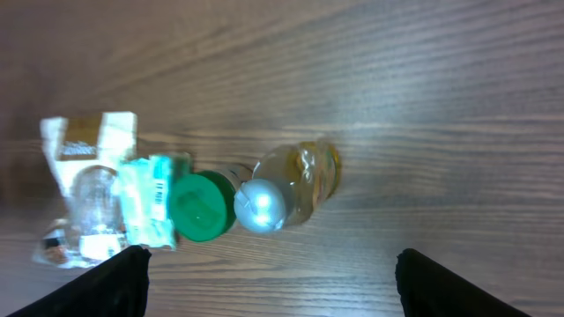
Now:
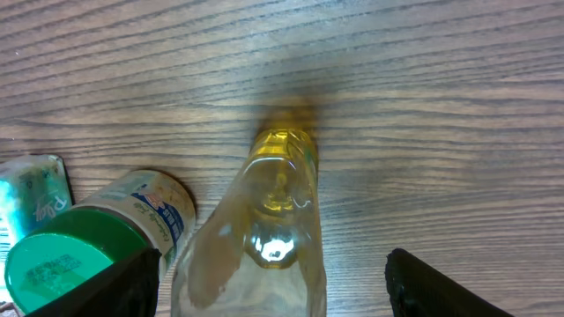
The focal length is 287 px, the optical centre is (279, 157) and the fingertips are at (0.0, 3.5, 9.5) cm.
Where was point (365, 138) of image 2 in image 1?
[372, 153]
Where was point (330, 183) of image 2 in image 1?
[348, 182]
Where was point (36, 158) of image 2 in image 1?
[179, 153]
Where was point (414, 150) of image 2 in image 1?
[405, 163]
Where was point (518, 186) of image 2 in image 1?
[483, 194]
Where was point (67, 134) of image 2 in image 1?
[197, 141]
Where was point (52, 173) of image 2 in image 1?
[186, 162]
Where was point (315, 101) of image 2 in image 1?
[340, 128]
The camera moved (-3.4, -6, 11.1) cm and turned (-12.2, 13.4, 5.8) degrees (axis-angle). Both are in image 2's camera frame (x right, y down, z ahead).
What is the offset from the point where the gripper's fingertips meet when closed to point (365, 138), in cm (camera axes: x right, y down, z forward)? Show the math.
In image 1: (372, 153)
Lens distortion: small
With the camera's turn undone = (372, 153) rotated by (12.2, -13.4, -5.8) degrees = (299, 86)
Parallax in x = 299 - 365 = -66 px
Pixels from centre = 299 - 279 = 20 px
Depth = (focal length × move right - pixels from centre × move ahead) / parallax = (287 × (-3.4) - 20 × 11.1) / (-66) = (-975.8 - 222) / (-66) = -1197.8 / (-66) = 18.1 cm
Right of the camera = (x - centre x) × depth / focal length = (365 - 279) × 18.1 / 287 = 5.4 cm
Down from the camera = (y - centre y) × depth / focal length = (138 - 157) × 18.1 / 287 = -1.2 cm
From the fingertips = (right, down, depth) - fingertips = (5.4, -1.2, 18.1) - (0.0, 3.5, 9.5) = (5.4, -4.7, 8.6) cm
Is that point where the fingertips would close? no
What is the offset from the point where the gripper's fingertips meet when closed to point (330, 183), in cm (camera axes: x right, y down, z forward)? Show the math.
In image 1: (348, 182)
Lens distortion: small
With the camera's turn undone = (348, 182) rotated by (12.2, -13.4, -5.8) degrees = (279, 117)
Parallax in y = 117 - 183 = -66 px
Pixels from centre = 117 - 157 = -40 px
Depth = (focal length × move down - pixels from centre × move ahead) / parallax = (287 × (-6) - (-40) × 11.1) / (-66) = (-1722 - (-444)) / (-66) = -1278 / (-66) = 19.4 cm
Right of the camera = (x - centre x) × depth / focal length = (330 - 279) × 19.4 / 287 = 3.4 cm
Down from the camera = (y - centre y) × depth / focal length = (183 - 157) × 19.4 / 287 = 1.8 cm
From the fingertips = (right, down, depth) - fingertips = (3.4, 1.8, 19.4) - (0.0, 3.5, 9.5) = (3.4, -1.7, 9.9) cm
Is that point where the fingertips would close? no
